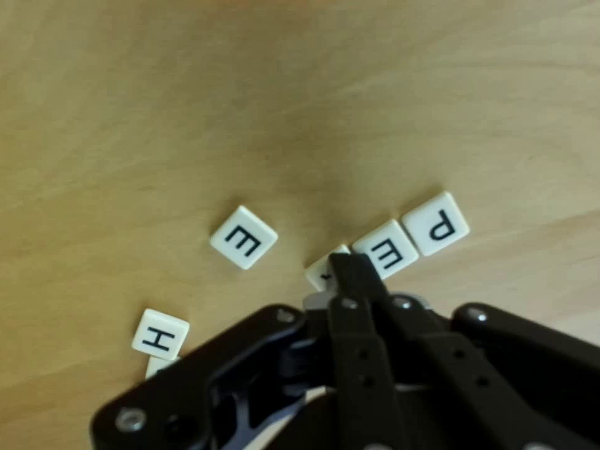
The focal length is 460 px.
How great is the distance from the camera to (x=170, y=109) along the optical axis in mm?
148

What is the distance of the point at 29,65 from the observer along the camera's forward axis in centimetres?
13.9

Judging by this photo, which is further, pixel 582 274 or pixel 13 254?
pixel 582 274

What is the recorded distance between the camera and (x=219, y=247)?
0.166 meters

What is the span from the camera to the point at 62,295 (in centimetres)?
17.3

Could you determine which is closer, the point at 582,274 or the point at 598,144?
the point at 598,144

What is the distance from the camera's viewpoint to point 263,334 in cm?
11.2

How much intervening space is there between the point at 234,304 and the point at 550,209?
0.124 meters

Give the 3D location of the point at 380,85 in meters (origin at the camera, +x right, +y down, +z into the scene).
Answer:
(0.026, -0.046, 0.152)

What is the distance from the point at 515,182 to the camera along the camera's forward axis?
171mm

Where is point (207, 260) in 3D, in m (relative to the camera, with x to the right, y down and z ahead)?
(-0.036, 0.013, 0.173)

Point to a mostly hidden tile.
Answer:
(159, 365)

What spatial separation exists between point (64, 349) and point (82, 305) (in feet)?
0.080

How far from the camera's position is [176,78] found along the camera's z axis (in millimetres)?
145

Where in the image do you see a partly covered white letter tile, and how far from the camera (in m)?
(319, 272), 0.178 m

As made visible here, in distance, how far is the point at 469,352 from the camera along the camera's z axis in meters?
0.101

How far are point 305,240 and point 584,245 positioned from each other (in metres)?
0.108

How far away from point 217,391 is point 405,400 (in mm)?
38

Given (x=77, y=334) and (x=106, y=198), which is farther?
(x=77, y=334)
